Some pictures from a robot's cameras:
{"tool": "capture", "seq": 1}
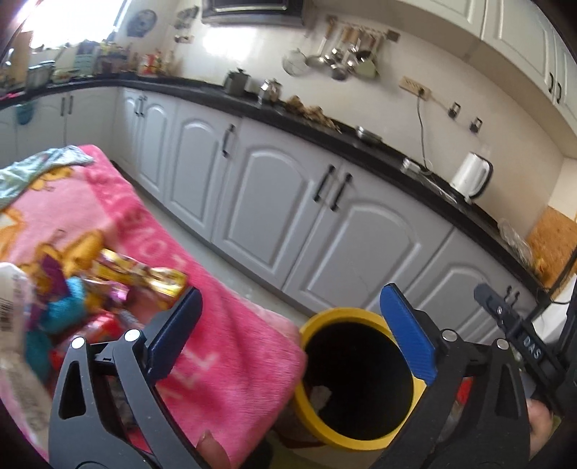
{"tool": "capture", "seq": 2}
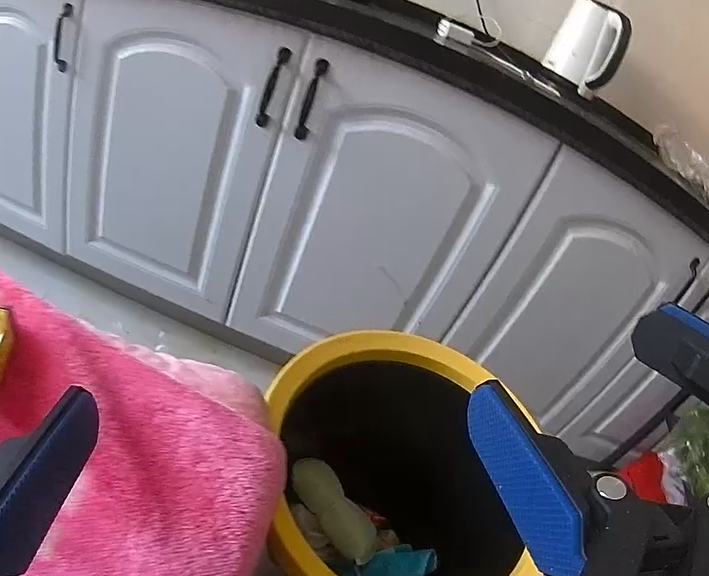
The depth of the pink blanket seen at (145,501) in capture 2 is 17.8 cm.
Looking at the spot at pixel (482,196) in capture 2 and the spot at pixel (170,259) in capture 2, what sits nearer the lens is the spot at pixel (482,196) in capture 2.
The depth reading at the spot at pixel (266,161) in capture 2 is 68.4 cm.
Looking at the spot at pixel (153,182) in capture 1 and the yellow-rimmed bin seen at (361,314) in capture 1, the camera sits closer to the yellow-rimmed bin seen at (361,314) in capture 1.
